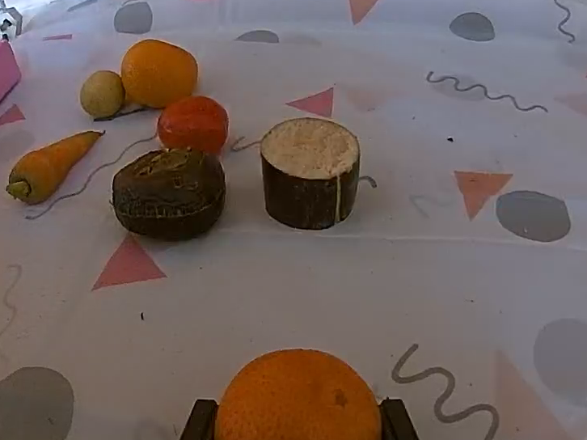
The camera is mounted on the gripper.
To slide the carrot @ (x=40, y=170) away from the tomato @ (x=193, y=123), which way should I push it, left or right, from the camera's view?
Left.
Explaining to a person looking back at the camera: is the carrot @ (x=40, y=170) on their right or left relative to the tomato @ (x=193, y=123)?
Right.
